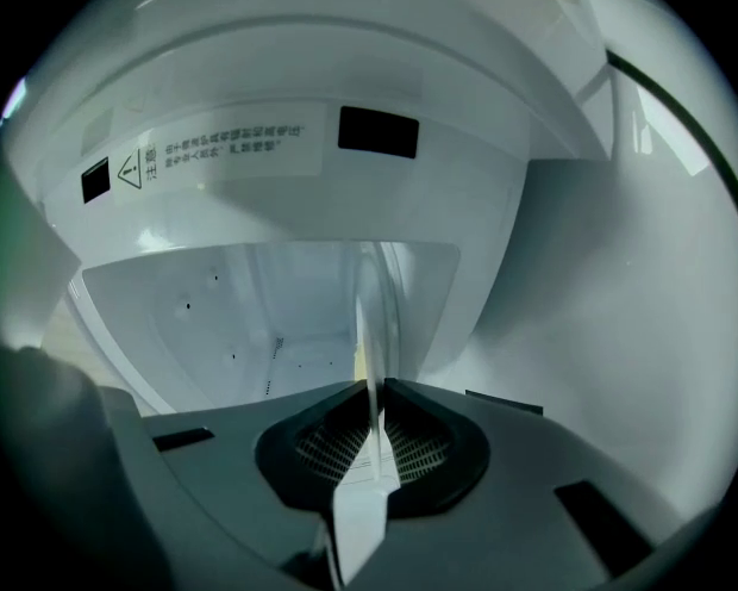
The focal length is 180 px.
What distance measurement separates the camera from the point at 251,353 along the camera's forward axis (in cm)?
29.1

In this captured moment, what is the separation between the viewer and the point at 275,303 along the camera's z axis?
33.9cm

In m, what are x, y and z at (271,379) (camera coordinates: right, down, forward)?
(-0.178, 0.153, 0.292)

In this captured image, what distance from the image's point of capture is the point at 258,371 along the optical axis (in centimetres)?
28.6

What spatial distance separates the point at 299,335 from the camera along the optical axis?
38.9 cm

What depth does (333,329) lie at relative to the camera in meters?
0.398

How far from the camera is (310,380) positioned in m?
0.318

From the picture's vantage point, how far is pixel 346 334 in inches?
15.87

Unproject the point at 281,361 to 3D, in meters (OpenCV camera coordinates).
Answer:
(-0.177, 0.133, 0.335)

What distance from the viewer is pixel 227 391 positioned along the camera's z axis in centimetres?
20.0

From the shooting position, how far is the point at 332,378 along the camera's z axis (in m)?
0.330

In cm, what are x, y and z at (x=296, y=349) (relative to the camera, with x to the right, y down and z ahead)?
(-15.6, 11.7, 36.9)

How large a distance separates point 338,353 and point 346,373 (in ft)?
0.175
